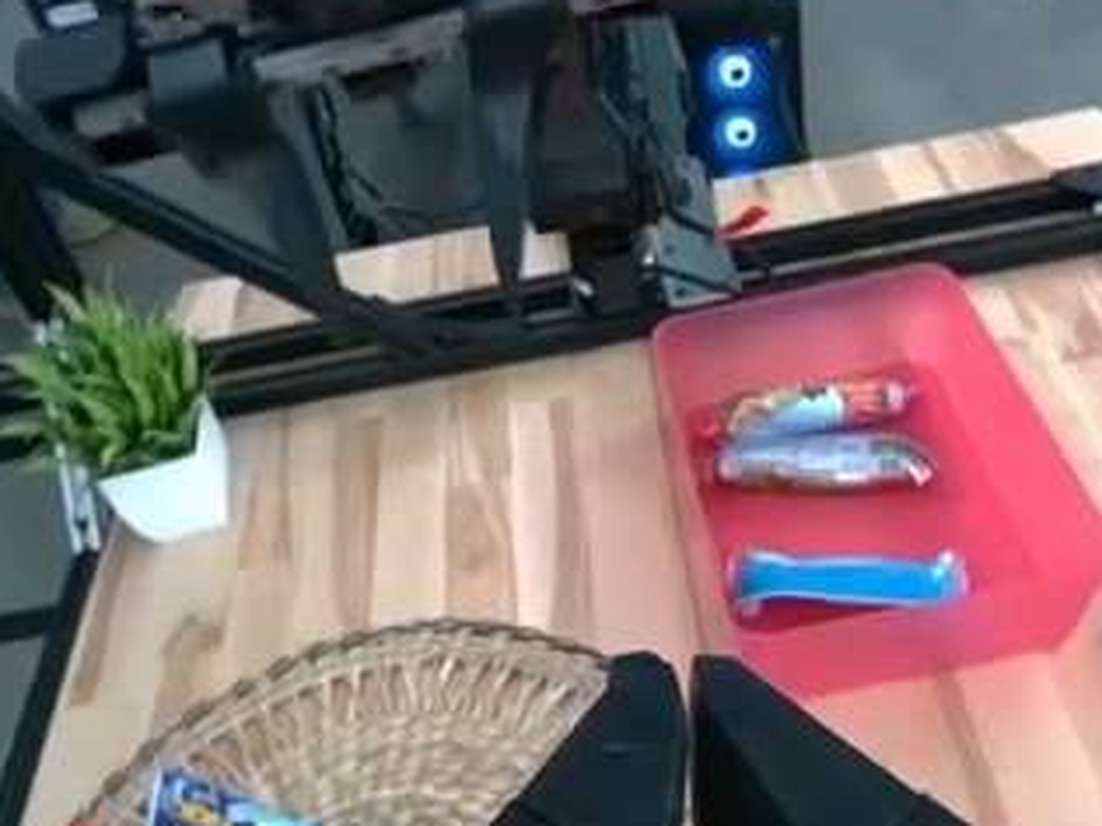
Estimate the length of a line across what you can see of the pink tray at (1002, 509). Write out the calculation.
Real span: about 19.3 cm
Edge pixels: (706, 521), (1052, 437)
Span in pixels = sqrt((1052 - 706)^2 + (521 - 437)^2) = 356 px
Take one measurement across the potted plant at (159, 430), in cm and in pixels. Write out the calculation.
Real span: about 13.0 cm
Edge pixels: (45, 345), (227, 481)
Span in pixels = sqrt((227 - 45)^2 + (481 - 345)^2) = 227 px
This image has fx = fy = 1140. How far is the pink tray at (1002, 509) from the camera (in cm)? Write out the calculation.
Distance from the camera = focal length * real span / span in pixels = 1140 * 19.3 / 356 = 61.8 cm
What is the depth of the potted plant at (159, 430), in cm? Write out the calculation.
Distance from the camera = focal length * real span / span in pixels = 1140 * 13.0 / 227 = 65.3 cm
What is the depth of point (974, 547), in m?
0.618
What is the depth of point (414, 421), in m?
0.776
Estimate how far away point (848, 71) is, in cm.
278.6
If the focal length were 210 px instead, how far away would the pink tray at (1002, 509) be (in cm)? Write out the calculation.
Distance from the camera = focal length * real span / span in pixels = 210 * 19.3 / 356 = 11.4 cm
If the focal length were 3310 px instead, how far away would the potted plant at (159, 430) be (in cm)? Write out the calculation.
Distance from the camera = focal length * real span / span in pixels = 3310 * 13.0 / 227 = 189.6 cm
